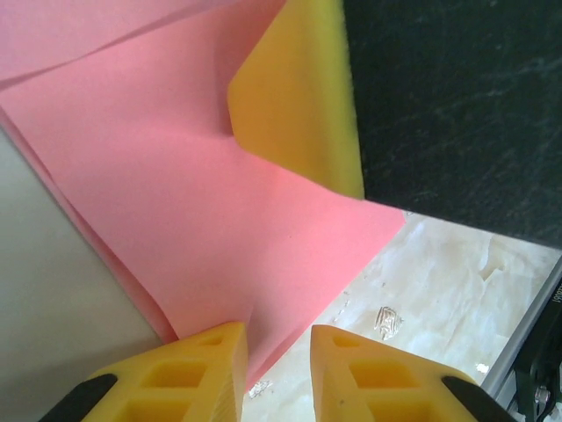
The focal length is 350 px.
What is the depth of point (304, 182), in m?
0.105
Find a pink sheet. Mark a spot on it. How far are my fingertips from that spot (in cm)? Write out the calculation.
Where the fingertips would meet: pixel (278, 340), depth ≈ 9.4 cm
Pink sheet: pixel (213, 236), depth ≈ 8.8 cm
Forward = object depth − fingertip depth = 8.8 − 9.4 = -0.6 cm
Right of the fingertips ≈ -1.6 cm
Down from the fingertips ≈ -2.8 cm
Distance = √(forward² + right² + down²) = √((-0.6)² + (-1.6)² + (-2.8)²) = 3.3 cm
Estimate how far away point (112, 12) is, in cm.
6.9
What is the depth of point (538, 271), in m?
0.261
